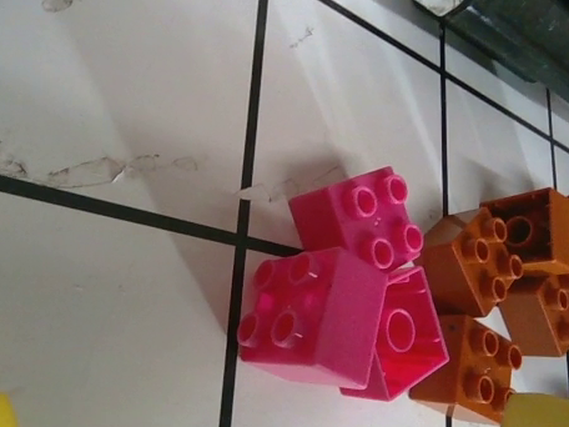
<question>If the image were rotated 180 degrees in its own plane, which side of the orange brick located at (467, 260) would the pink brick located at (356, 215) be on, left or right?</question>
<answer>right</answer>
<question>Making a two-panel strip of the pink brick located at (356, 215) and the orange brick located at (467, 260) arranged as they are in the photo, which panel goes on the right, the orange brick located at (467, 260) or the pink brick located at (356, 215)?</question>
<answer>the orange brick</answer>
